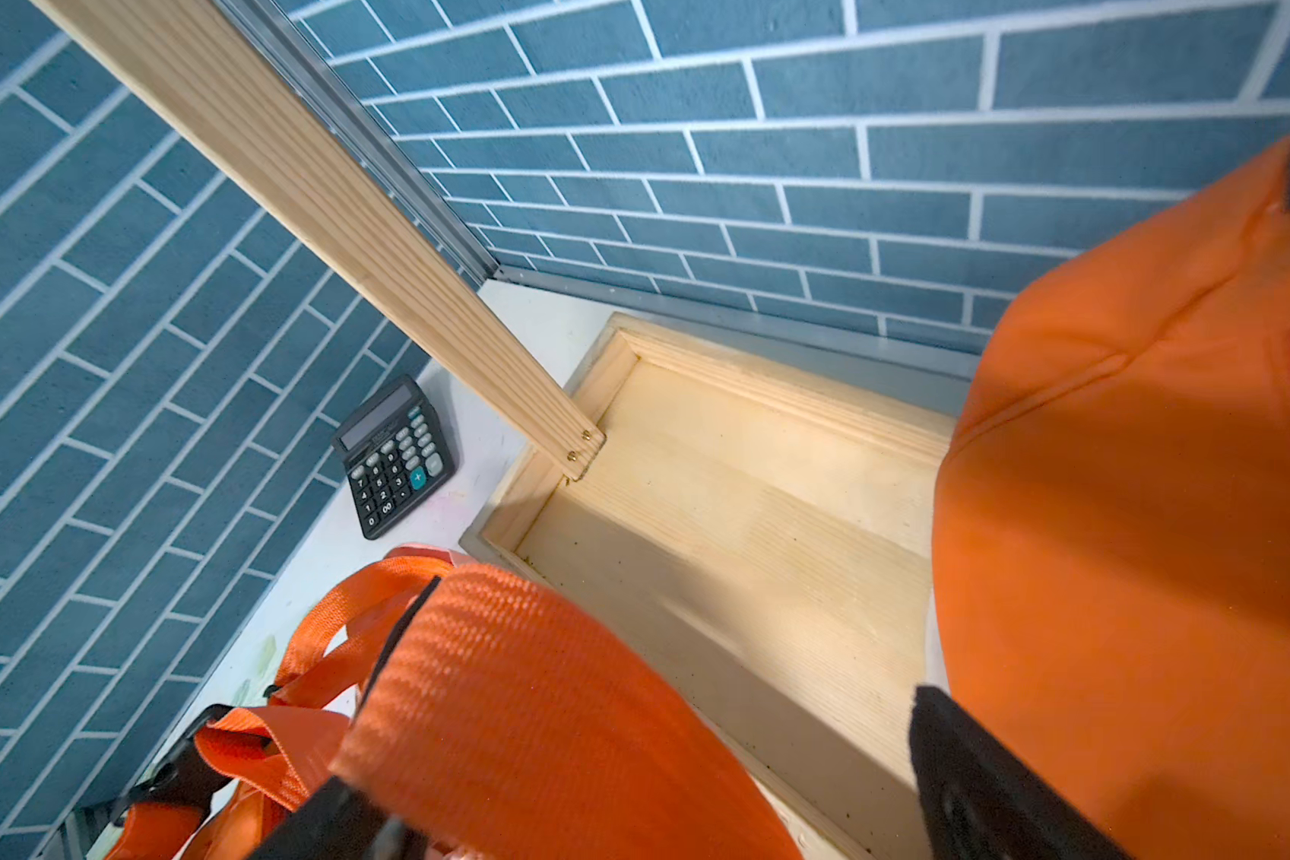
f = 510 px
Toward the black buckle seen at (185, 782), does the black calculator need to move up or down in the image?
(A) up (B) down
B
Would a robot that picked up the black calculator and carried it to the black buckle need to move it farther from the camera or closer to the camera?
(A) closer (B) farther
A
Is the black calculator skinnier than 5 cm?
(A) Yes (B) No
B
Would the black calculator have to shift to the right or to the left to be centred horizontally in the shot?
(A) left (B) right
B
